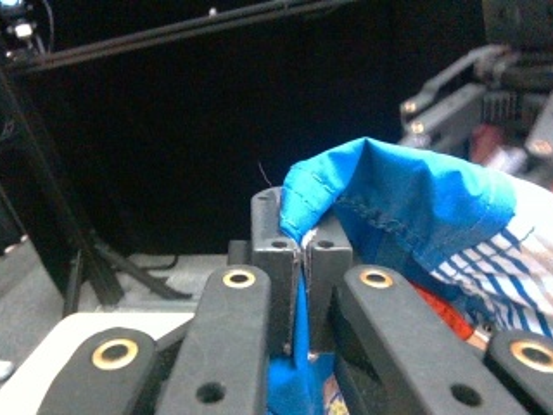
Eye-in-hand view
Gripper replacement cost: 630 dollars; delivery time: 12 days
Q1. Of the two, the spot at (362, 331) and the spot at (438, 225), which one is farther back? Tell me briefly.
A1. The spot at (438, 225), by depth.

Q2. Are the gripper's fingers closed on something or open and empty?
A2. The gripper's fingers are closed on a piece of fabric-like material.

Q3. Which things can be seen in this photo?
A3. A dark gripper, a blue and white striped fabric-like item, a white surface, a black backdrop and parts of other dark equipment can be seen.

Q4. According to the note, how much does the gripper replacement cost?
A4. 630 dollars

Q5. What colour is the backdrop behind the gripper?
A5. Black

